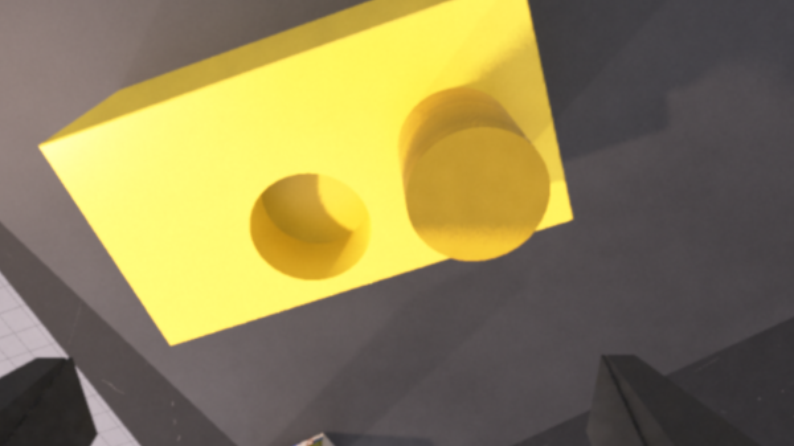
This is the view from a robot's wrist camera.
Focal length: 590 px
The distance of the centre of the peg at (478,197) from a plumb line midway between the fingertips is 3 centimeters.
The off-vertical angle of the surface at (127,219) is 90°.
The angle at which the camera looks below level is 63°.
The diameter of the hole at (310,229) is 4 centimeters.
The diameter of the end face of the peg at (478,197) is 3 centimeters.
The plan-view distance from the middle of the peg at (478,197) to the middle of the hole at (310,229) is 5 centimeters.
